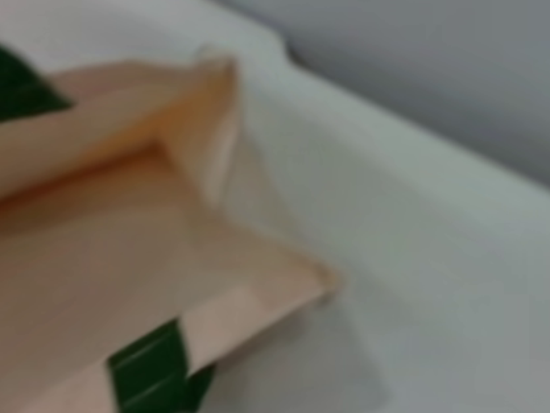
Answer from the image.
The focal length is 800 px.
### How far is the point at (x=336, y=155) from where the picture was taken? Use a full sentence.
From where the picture was taken, the point at (x=336, y=155) is about 485 mm away.

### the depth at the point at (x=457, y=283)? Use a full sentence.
The z-distance from the camera to the point at (x=457, y=283) is 393 mm.

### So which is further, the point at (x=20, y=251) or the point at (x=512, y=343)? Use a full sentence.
Between the point at (x=20, y=251) and the point at (x=512, y=343), the object deeper in the scene is the point at (x=20, y=251).

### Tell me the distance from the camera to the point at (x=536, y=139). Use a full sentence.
The estimated depth of the point at (x=536, y=139) from the camera is 459 mm.

